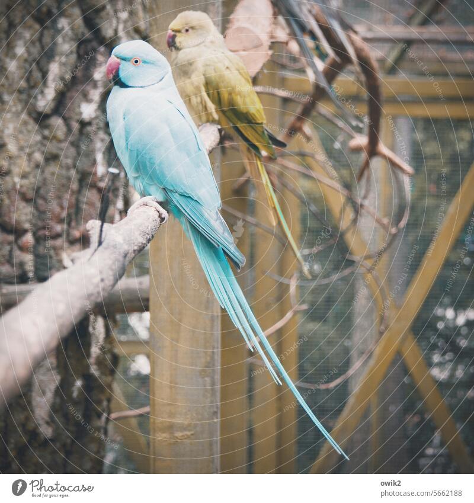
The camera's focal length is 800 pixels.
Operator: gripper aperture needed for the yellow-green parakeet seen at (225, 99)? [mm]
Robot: Just about 58 millimeters.
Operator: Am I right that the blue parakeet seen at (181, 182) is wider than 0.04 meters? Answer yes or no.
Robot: yes
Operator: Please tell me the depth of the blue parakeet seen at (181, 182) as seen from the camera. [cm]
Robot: It's 65.5 centimeters away.
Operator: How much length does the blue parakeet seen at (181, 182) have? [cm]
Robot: Best guess, 38.6 centimeters.
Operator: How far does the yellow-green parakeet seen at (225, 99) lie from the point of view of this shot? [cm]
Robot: Around 70.2 centimeters.
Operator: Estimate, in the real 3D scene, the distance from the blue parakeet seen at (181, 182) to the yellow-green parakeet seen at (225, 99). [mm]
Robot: It comes to 97 millimeters.
